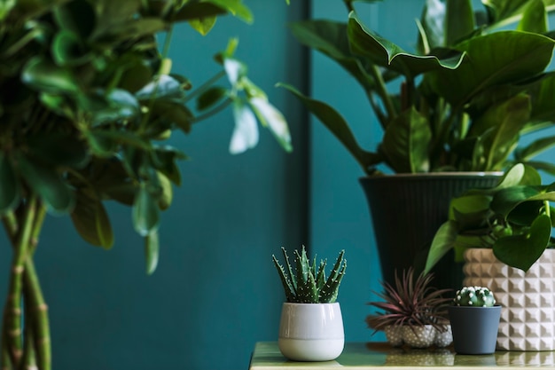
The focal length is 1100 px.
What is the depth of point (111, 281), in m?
1.882
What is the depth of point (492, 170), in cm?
170.5
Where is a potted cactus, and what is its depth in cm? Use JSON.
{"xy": [310, 309], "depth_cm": 145.8}
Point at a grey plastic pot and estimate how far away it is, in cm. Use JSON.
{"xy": [474, 328], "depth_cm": 150.1}
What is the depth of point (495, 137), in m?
1.672
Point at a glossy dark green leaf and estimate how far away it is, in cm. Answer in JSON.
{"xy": [492, 64], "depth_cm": 157.1}
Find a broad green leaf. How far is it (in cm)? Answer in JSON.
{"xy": [394, 52], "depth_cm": 150.4}
